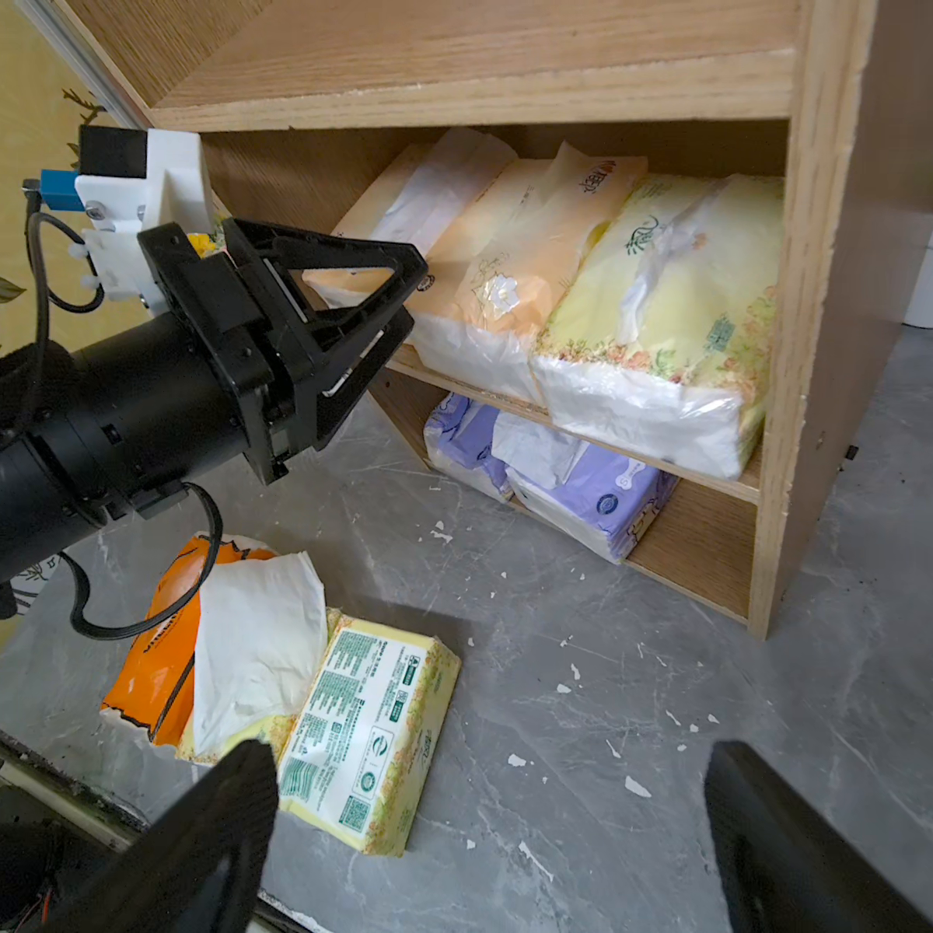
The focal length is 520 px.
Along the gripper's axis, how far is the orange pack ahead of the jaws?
about 8.5 inches

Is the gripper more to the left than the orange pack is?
no

